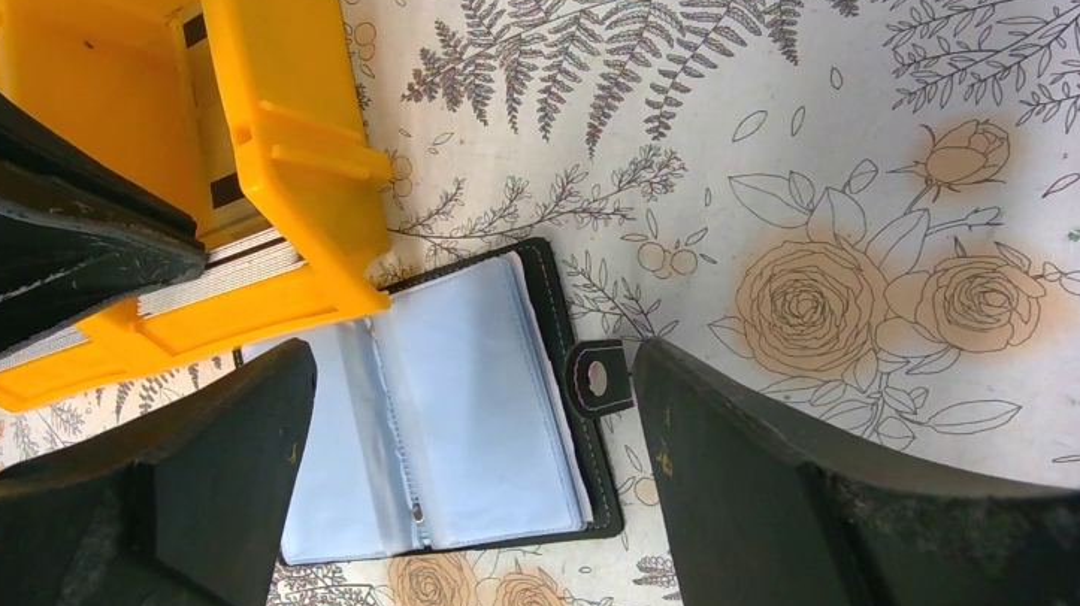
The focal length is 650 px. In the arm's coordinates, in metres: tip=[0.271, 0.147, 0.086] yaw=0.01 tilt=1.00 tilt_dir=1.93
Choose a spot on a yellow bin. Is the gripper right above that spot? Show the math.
Yellow bin: pixel (63, 15)
Where the gripper would land: (589, 332)
Offset right in the image ≈ -0.200 m
Offset up in the image ≈ 0.130 m
Image right, in the arm's axes = (cos(yaw), sin(yaw)) = (cos(0.01), sin(0.01)) = (1.000, 0.010)
Image up, in the arm's axes = (-sin(yaw), cos(yaw)) = (-0.010, 1.000)
Move = offset right * image right + offset up * image up = -0.200 * (1.000, 0.010) + 0.130 * (-0.010, 1.000) = (-0.201, 0.128) m
Goal = tip + move = (0.271, 0.147) + (-0.201, 0.128) = (0.070, 0.275) m
Distance to move = sqrt((-0.201)^2 + 0.128^2) = 0.238 m
Lined up (within 0.02 m)? 0.238 >= 0.02, so no
